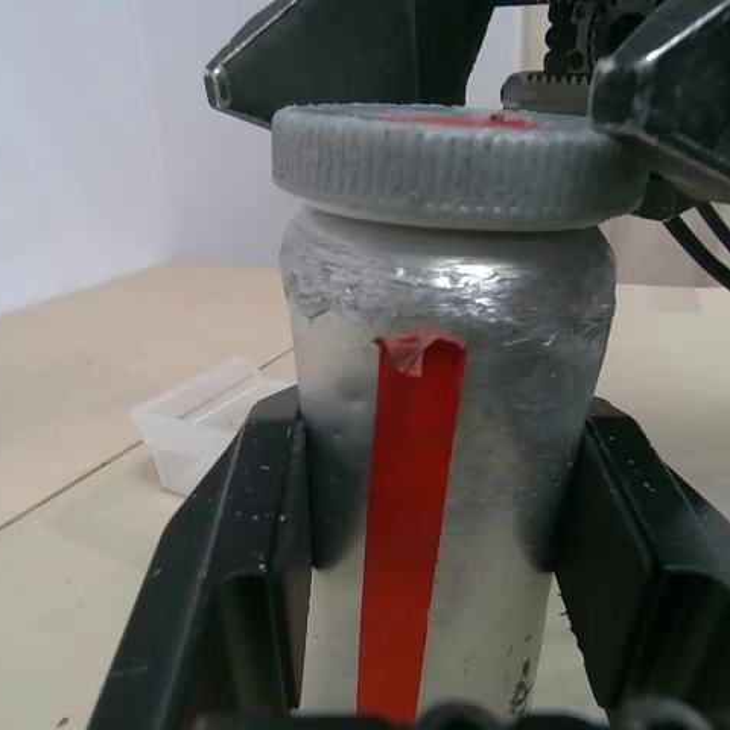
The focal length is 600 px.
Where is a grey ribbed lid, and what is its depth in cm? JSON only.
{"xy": [457, 152], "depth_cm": 5.7}
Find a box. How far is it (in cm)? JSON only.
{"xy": [195, 426], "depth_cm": 28.2}
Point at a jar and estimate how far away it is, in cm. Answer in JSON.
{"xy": [488, 380], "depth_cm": 6.4}
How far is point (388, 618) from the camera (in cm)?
7.8
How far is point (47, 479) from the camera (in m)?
0.322
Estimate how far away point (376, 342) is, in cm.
6.5
